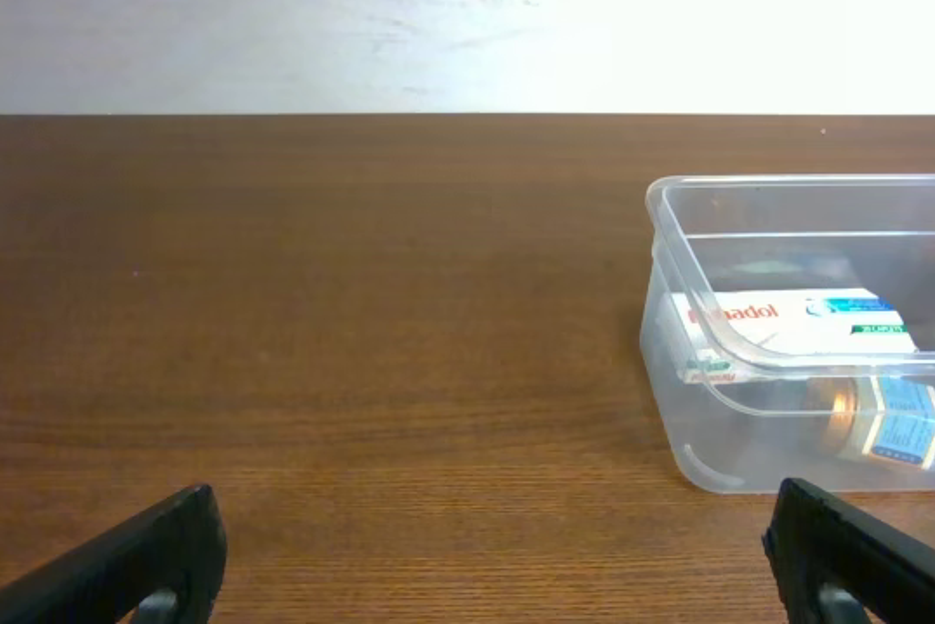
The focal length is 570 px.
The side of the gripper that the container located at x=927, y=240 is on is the right.
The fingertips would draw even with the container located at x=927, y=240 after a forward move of 8.9 in.
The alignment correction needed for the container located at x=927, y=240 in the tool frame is 9.3 in to the right and 1.1 in down.
